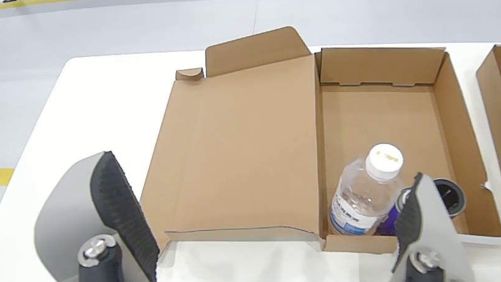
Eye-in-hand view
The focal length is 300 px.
Prompt: Tell me how far it is between the bottle at [368, 188] and the white cap at [385, 158]. Answer in mm. Format: JSON
Response: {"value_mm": 38}

Prompt: How wide must the gripper open to fit around the white cap at [385, 158]? Answer in mm. Format: JSON
Response: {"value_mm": 30}

Prompt: distance camera the white cap at [385, 158]
Answer in mm. Format: JSON
Response: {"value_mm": 263}

